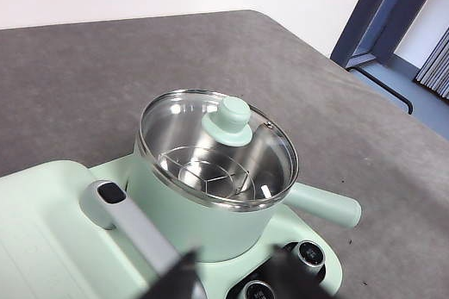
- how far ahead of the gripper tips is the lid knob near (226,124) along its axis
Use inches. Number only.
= 9.0
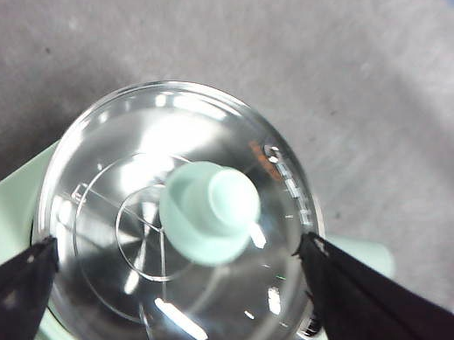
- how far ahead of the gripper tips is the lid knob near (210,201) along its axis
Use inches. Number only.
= 1.8
